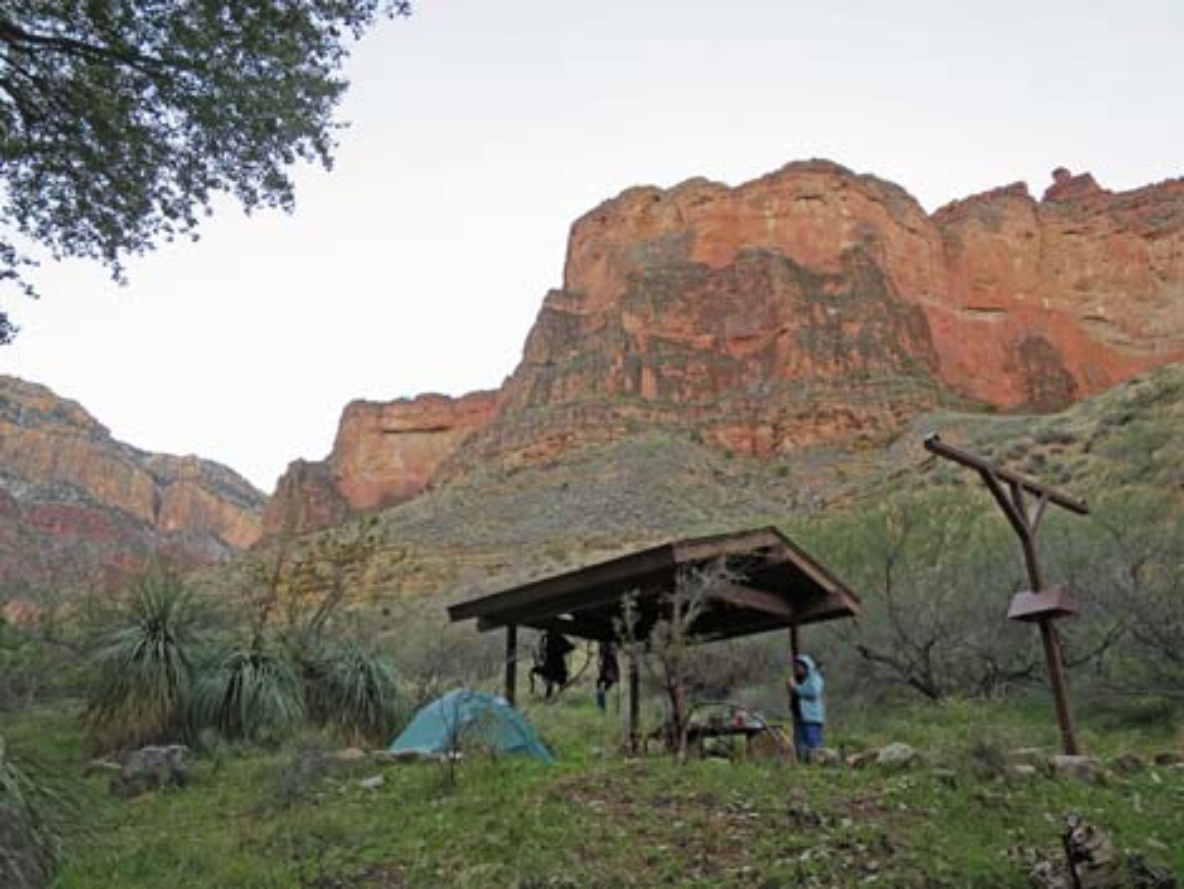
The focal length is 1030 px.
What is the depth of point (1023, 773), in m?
7.820
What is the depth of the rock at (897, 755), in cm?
839.5
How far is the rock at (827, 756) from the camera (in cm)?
910.9
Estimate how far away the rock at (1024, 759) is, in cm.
826.6
